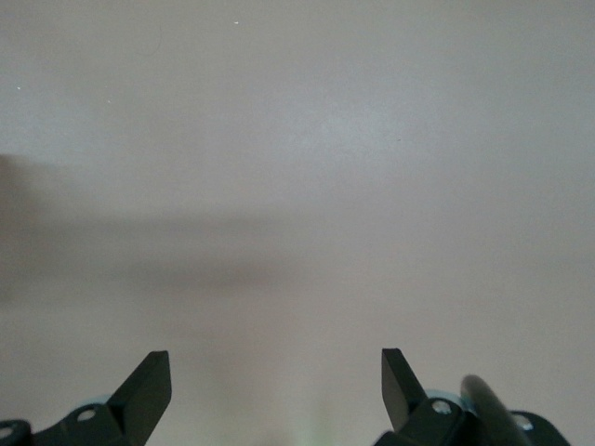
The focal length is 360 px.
nearer item, the point at column 542, row 398 vs the point at column 30, row 43: The point at column 30, row 43
the point at column 321, row 57 depth (from camera): 57.7 cm
the point at column 201, row 332 depth (from camera): 64.4 cm
the point at column 471, row 246 distance from viewpoint: 62.9 cm
the point at column 314, row 159 distance to camera: 60.2 cm
